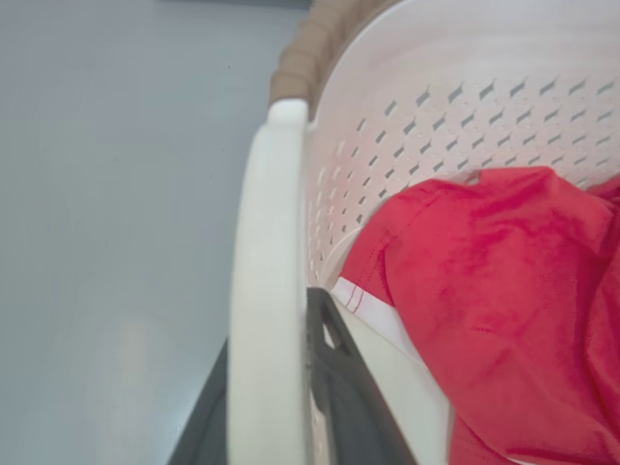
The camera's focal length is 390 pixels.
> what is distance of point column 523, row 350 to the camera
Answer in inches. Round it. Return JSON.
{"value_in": 7}
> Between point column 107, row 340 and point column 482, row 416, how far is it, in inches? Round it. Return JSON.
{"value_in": 13}
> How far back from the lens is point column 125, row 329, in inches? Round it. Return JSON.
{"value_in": 14}
